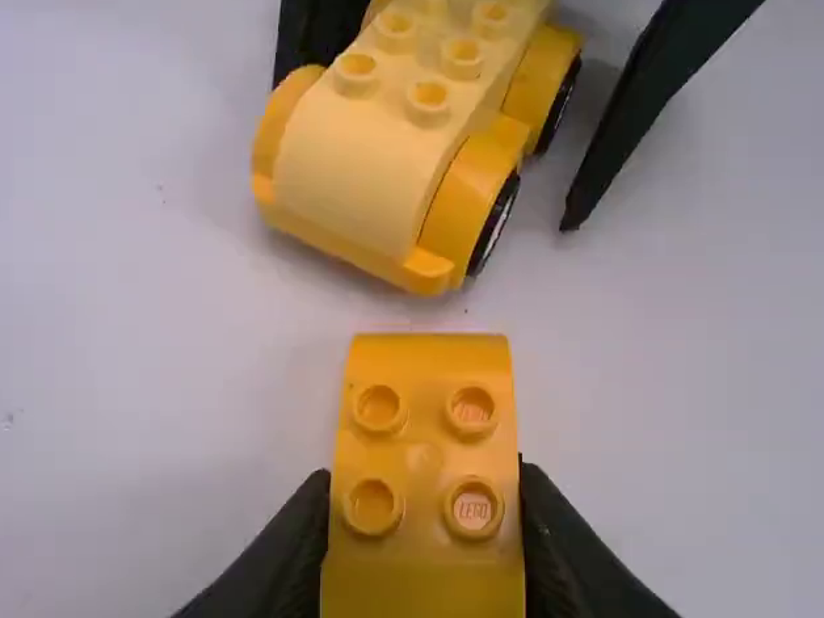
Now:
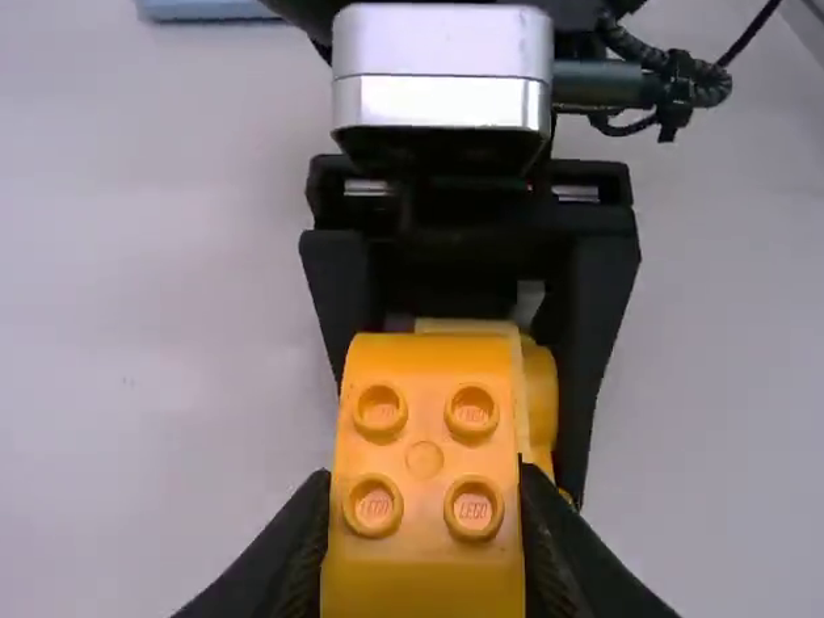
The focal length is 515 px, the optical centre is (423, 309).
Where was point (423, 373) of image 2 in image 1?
moved
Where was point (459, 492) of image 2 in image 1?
moved
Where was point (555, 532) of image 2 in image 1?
on the gripper
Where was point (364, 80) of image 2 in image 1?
moved
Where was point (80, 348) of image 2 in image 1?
out of view
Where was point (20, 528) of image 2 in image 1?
[70, 80]
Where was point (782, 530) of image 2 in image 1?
out of view
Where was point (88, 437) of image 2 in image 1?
[144, 23]
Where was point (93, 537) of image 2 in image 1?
[148, 102]
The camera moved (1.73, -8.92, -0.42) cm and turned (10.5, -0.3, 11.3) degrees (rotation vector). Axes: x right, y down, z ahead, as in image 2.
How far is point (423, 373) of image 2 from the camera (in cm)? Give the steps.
Match in image 1: it moved, so can't triangulate
Depth ≈ 9.7 cm
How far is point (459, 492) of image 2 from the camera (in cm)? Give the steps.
Match in image 1: it moved, so can't triangulate
Depth ≈ 8.4 cm
